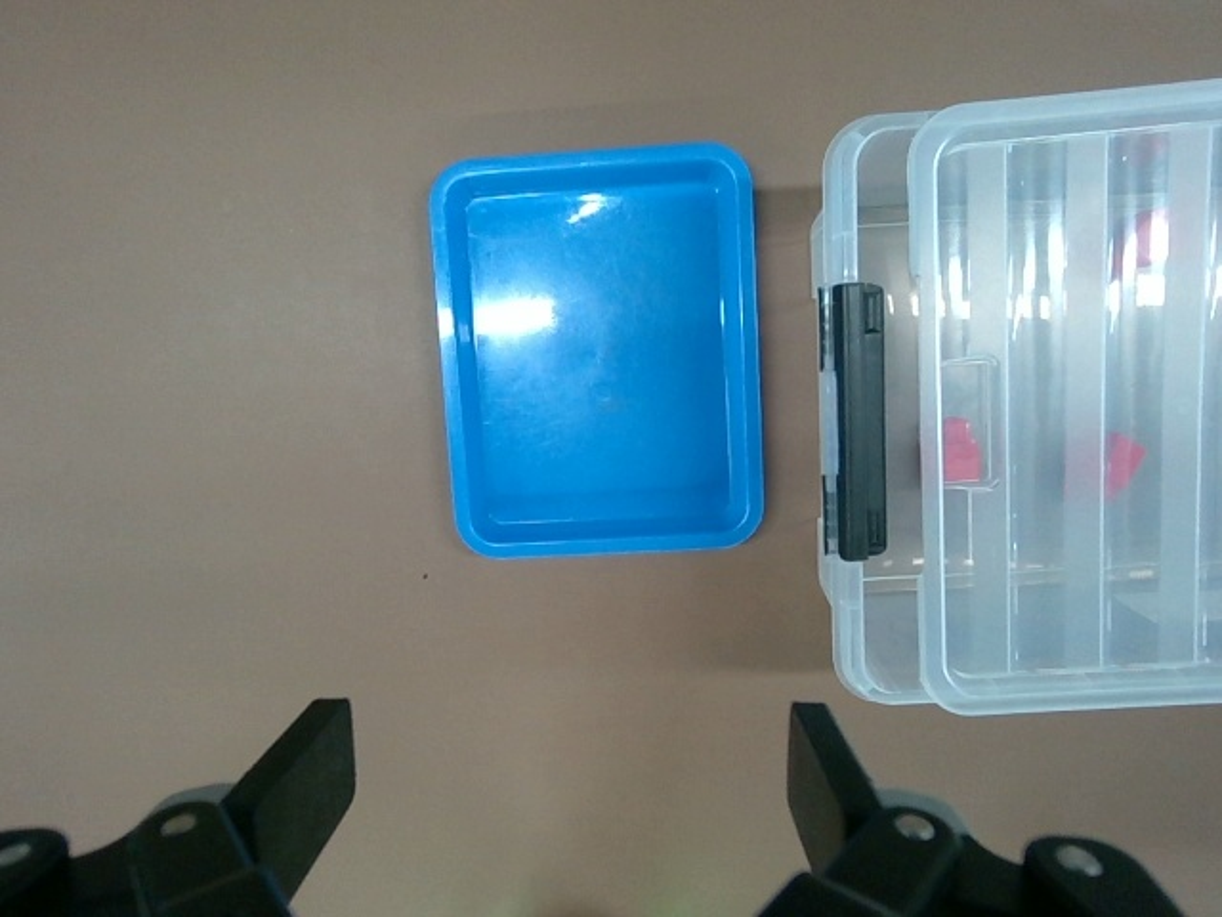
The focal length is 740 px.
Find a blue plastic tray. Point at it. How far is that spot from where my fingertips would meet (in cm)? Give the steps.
Where the fingertips would meet: at (570, 746), depth ≈ 16.4 cm
Blue plastic tray: at (596, 272), depth ≈ 63.2 cm
Forward = object depth − fingertip depth = 63.2 − 16.4 = 46.8 cm
Right of the fingertips ≈ -0.7 cm
Down from the fingertips ≈ -22.8 cm
Total distance = √(forward² + right² + down²) = √(46.8² + (-0.7)² + (-22.8)²) = 52.1 cm
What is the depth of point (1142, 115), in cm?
44.2
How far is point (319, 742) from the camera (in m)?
0.134
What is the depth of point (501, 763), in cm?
69.3
